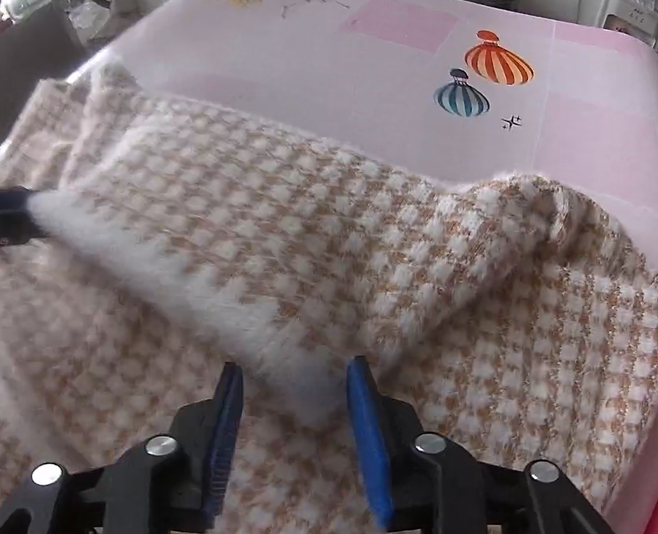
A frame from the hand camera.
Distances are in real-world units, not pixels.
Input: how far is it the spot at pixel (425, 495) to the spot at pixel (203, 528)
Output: It's about 4.3 centimeters.
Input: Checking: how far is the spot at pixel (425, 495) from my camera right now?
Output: That's 6.5 centimeters.
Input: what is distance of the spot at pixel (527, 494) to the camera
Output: Its depth is about 6.0 centimeters.
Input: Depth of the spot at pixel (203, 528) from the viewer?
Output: Roughly 5.9 centimeters.
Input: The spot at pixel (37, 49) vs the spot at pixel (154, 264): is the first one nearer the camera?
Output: no
